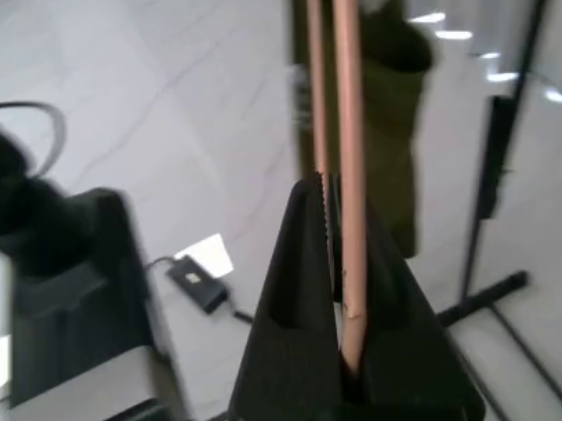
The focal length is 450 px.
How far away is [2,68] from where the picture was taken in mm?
2392

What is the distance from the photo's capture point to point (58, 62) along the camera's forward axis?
2278mm

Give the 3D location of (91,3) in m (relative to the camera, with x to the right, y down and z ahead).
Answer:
(-1.092, -1.198, 2.540)

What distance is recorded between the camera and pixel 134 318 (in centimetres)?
42.0

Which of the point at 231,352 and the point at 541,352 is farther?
the point at 231,352

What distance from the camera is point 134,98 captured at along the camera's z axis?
195.5cm

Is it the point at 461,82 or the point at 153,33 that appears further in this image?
the point at 153,33

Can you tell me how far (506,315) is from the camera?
3.687 ft

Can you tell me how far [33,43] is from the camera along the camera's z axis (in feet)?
8.053

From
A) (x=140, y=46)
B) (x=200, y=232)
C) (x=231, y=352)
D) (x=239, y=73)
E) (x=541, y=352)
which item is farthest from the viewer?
(x=140, y=46)

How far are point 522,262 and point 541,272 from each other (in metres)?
0.051

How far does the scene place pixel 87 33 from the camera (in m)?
2.364

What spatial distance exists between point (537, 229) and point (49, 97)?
2.134 m

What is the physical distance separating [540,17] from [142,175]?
1.453 metres

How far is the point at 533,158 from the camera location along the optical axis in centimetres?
134.5

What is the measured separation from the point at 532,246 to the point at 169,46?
176.1cm

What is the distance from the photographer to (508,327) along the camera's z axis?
3.609ft

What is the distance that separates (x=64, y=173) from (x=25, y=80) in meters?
0.814

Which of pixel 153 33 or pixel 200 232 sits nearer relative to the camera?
pixel 200 232

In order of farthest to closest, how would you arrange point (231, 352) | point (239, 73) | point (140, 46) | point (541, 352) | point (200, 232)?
point (140, 46)
point (239, 73)
point (200, 232)
point (231, 352)
point (541, 352)

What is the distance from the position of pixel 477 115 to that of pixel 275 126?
2.326 ft

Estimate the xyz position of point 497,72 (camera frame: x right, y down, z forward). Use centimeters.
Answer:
(76.8, -49.0, 154.0)

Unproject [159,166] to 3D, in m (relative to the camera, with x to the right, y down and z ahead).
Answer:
(-0.459, -0.169, 1.689)
